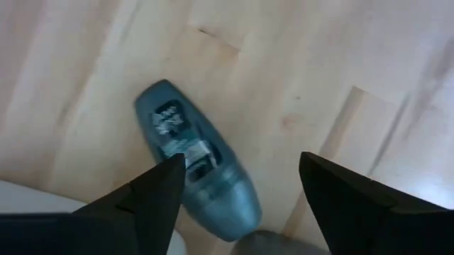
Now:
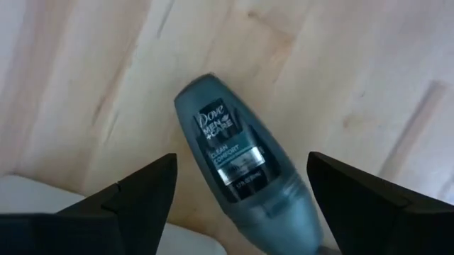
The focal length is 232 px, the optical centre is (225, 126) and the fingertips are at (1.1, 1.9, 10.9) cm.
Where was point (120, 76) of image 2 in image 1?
[84, 81]
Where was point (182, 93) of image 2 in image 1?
[140, 96]
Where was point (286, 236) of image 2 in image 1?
[230, 216]
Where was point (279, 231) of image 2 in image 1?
[222, 210]
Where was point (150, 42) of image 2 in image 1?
[112, 53]
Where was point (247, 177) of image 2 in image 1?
[193, 165]
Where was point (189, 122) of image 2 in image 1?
[146, 120]
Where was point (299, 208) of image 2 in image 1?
[239, 189]
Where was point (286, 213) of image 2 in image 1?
[227, 194]
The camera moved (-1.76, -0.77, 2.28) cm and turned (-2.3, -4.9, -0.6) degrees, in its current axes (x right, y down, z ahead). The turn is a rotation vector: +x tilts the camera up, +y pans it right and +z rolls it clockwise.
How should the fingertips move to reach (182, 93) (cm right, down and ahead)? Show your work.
In image 1: (140, 96)
Lens distortion: small
Corrected for the turn = (140, 96) rotated by (2.3, 4.9, 0.6) degrees = (162, 87)
Parallax in x = 162 - 182 = -20 px
Pixels from centre = 162 - 225 = -63 px
Depth = (focal length * move right - pixels from centre * move ahead) / parallax = (232 * (-1.76) - (-63) * 2.28) / (-20) = (-408.32 - (-143.64)) / (-20) = -264.68 / (-20) = 13.2 cm
Right of the camera = (x - centre x) * depth / focal length = (182 - 225) * 13.2 / 232 = -2.4 cm
Down from the camera = (y - centre y) * depth / focal length = (93 - 126) * 13.2 / 232 = -1.9 cm
Offset = (right, down, depth) - fingertips = (-2.4, -1.9, 13.2) - (1.1, 1.9, 10.9) = (-3.5, -3.8, 2.3) cm
Between the fingers? no
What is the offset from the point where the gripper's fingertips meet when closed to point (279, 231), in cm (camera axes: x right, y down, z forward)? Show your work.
In image 1: (222, 210)
Lens distortion: small
Corrected for the turn = (222, 210) rotated by (2.3, 4.9, 0.6) degrees = (241, 200)
Parallax in x = 241 - 279 = -38 px
Pixels from centre = 241 - 225 = 16 px
Depth = (focal length * move right - pixels from centre * move ahead) / parallax = (232 * (-1.76) - 16 * 2.28) / (-38) = (-408.32 - 36.48) / (-38) = -444.8 / (-38) = 11.7 cm
Right of the camera = (x - centre x) * depth / focal length = (279 - 225) * 11.7 / 232 = 2.7 cm
Down from the camera = (y - centre y) * depth / focal length = (231 - 126) * 11.7 / 232 = 5.3 cm
Offset = (right, down, depth) - fingertips = (2.7, 5.3, 11.7) - (1.1, 1.9, 10.9) = (1.6, 3.4, 0.8) cm
Between the fingers? no
